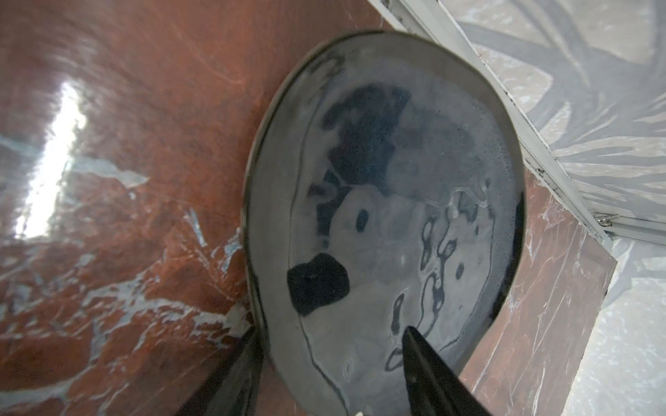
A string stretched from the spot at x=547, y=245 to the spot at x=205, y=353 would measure three hundred four millimetres.
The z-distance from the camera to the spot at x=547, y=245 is two hundred thirty-five millimetres.
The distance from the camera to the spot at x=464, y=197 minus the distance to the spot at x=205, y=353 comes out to thirty-seven millimetres.
